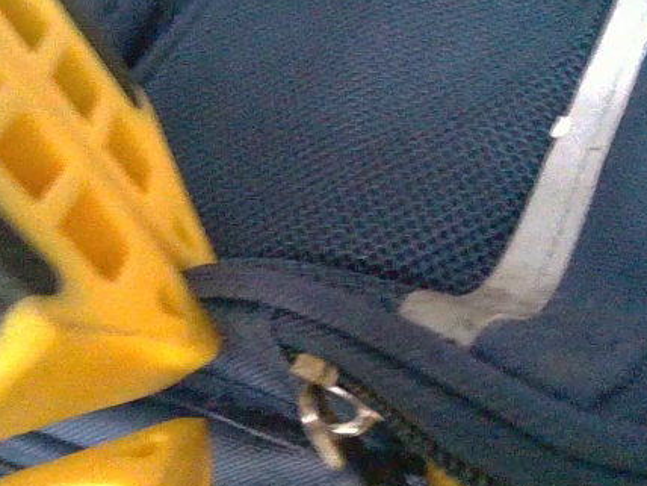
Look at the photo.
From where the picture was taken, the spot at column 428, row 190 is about 9.9 centimetres away.
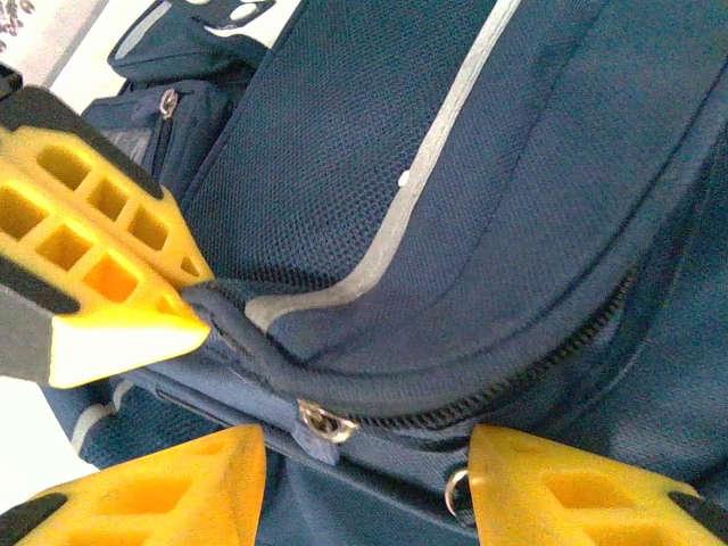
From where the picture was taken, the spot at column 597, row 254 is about 7.9 centimetres away.
